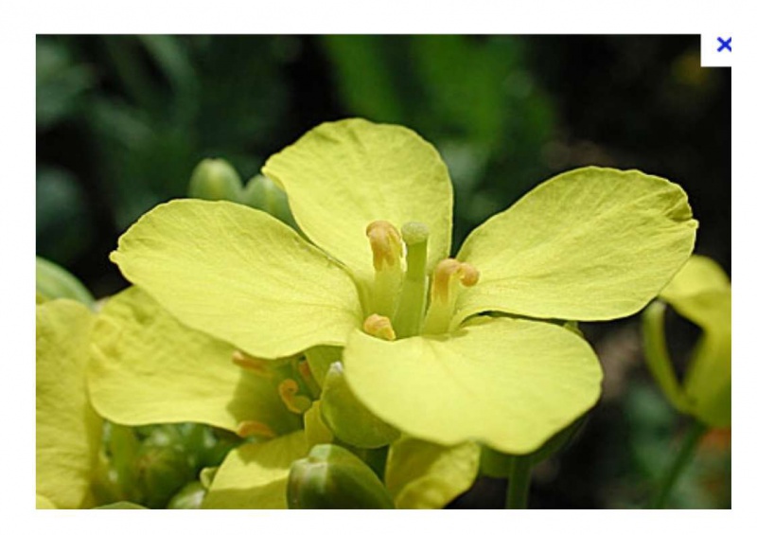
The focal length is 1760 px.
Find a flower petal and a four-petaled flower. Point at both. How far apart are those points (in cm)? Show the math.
Flower petal: at (477, 383), depth: about 6.2 cm
Four-petaled flower: at (410, 285), depth: about 7.0 cm
Difference in the image plane: about 0.4 cm
Depth difference = 7.0 - 6.2 = 0.8 cm
Total distance = sqrt(difference in the image plane^2 + depth difference^2) = sqrt(0.4^2 + 0.8^2) = 0.9 cm
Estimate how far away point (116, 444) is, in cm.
7.6
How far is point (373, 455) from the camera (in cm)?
7.0
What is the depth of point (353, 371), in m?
0.06
